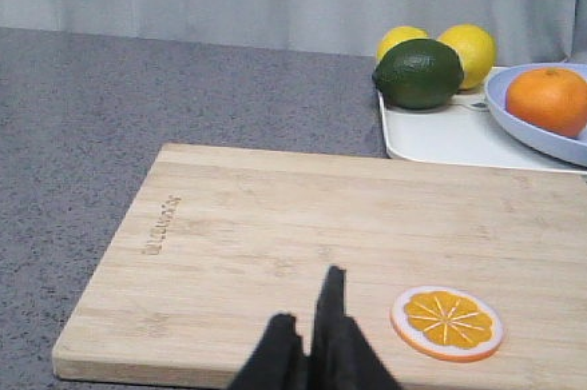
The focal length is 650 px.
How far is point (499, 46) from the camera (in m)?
0.801
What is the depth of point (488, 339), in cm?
33.3
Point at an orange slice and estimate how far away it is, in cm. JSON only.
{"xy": [439, 319], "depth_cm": 34.4}
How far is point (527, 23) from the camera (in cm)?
78.7
